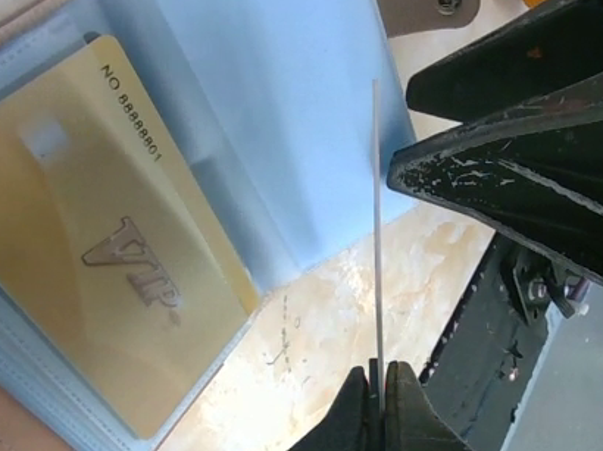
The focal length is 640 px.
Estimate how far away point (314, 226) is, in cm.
19.8
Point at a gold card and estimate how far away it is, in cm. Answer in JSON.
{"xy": [58, 185], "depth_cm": 13.5}
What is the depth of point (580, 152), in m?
0.172
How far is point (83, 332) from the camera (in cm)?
14.5
